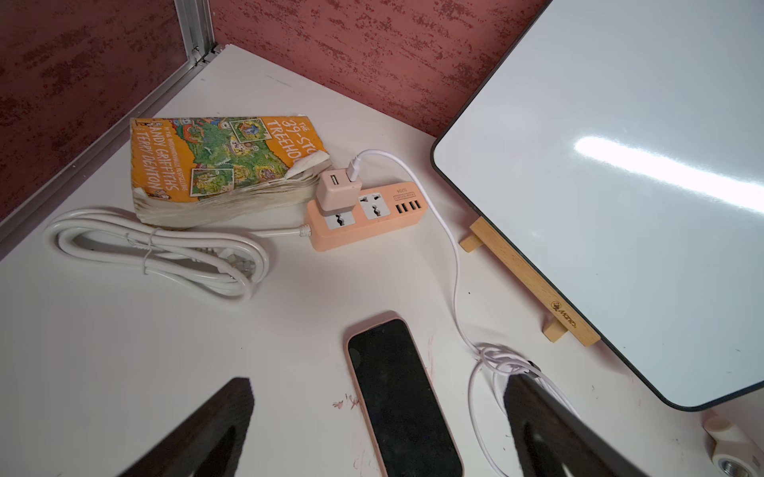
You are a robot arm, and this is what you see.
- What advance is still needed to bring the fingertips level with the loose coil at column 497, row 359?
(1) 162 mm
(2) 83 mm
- (1)
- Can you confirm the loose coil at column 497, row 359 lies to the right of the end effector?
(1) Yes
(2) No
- (1)
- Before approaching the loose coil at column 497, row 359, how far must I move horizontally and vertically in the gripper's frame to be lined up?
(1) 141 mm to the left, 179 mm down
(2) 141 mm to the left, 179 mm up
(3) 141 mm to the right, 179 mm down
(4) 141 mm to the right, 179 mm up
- (3)
